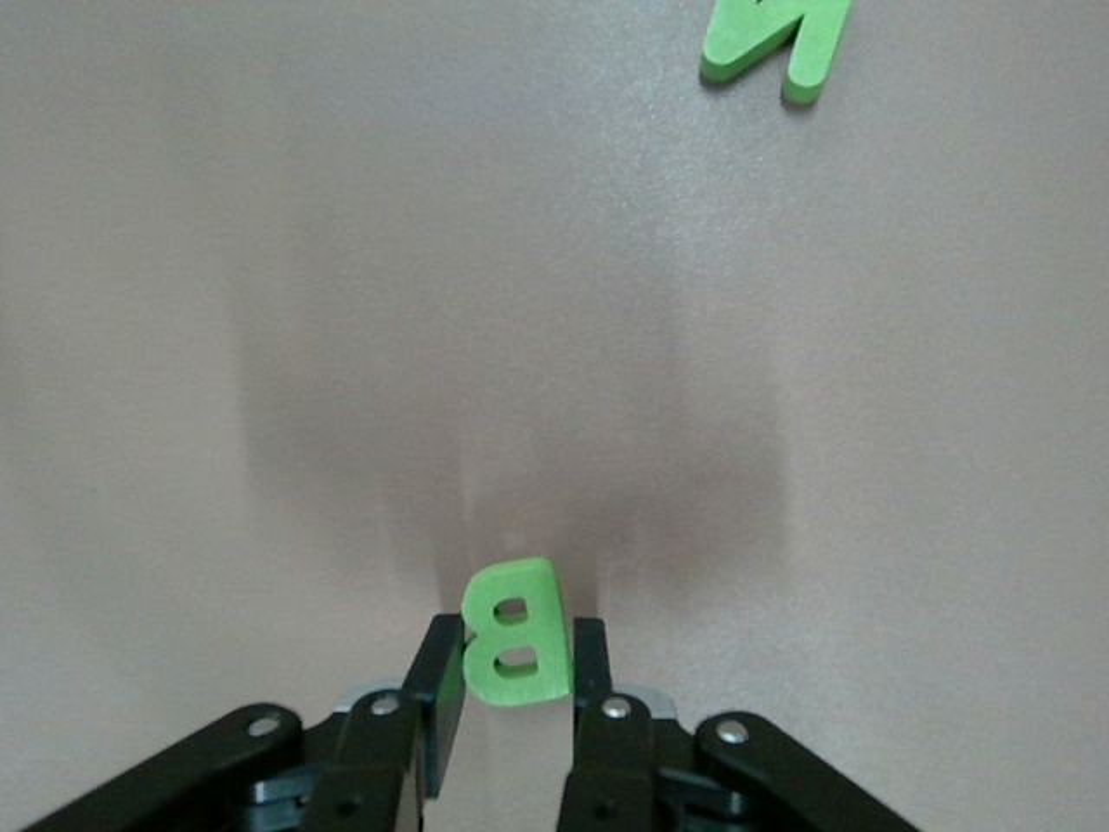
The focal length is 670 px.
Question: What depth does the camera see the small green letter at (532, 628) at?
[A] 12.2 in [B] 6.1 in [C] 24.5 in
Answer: [B]

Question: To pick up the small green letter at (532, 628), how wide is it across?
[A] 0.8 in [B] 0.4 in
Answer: [A]

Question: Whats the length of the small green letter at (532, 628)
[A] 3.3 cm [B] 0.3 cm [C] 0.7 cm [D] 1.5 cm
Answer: [A]

